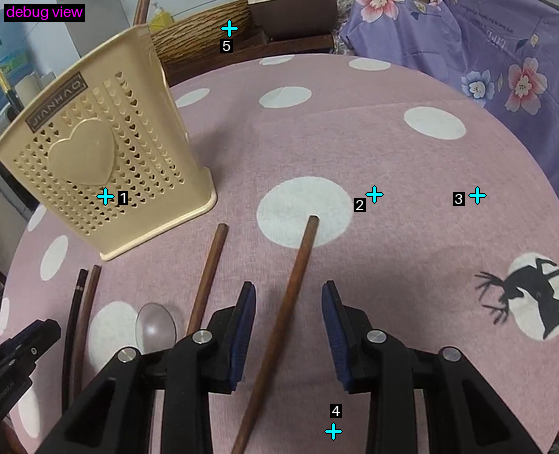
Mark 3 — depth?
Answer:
It's 15.9 cm away.
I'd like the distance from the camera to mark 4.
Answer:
Depth: 9.9 cm.
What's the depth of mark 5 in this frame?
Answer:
Around 56.6 cm.
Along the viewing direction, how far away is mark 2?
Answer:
Somewhere near 18.3 cm.
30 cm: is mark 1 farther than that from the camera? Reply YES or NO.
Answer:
NO.
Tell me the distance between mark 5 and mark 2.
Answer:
About 70.6 cm apart.
